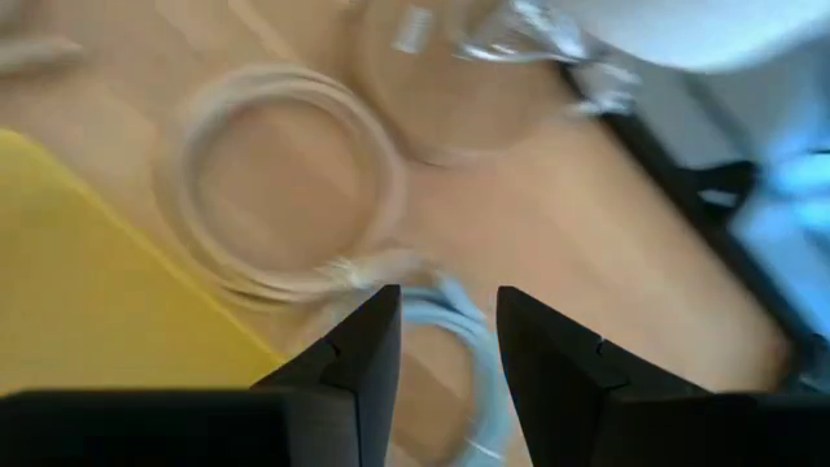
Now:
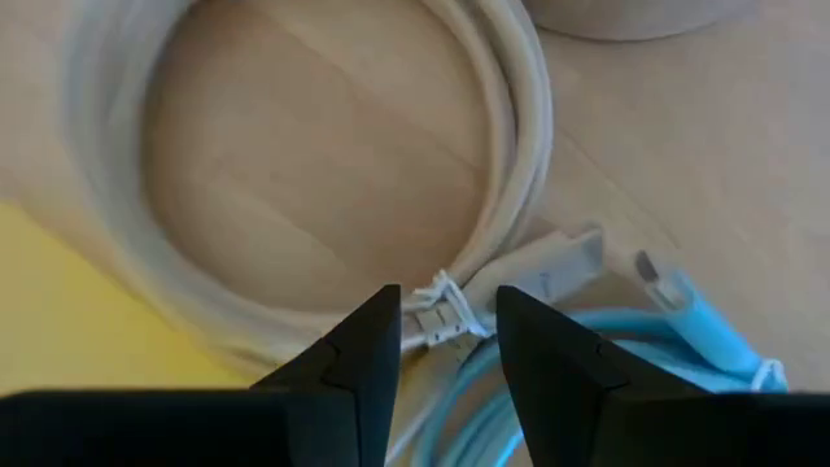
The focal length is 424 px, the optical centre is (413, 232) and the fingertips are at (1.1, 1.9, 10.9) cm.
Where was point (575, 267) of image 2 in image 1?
[404, 263]
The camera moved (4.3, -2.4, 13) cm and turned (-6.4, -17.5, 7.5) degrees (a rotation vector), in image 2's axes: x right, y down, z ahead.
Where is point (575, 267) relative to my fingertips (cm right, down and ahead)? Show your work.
Match in image 1: (404, 263)
Lens distortion: small
Without the rotation = (404, 263) rotated by (6.4, 17.5, -7.5) degrees = (538, 208)
Parallax in y = 208 − 267 = -59 px
Pixels from centre = 208 − 232 = -24 px
Depth = (focal length × move down − pixels from centre × move ahead) / parallax = (424 × (-2.4) − (-24) × 13) / (-59) = (-1017.6 − (-312)) / (-59) = -705.6 / (-59) = 12.0 cm
Right of the camera = (x − centre x) × depth / focal length = (575 − 413) × 12.0 / 424 = 4.6 cm
Down from the camera = (y − centre y) × depth / focal length = (267 − 232) × 12.0 / 424 = 1.0 cm
Offset = (right, down, depth) − fingertips = (4.6, 1.0, 12.0) − (1.1, 1.9, 10.9) = (3.5, -0.9, 1.1) cm
If I closed now, would that point be between the fingertips? maybe
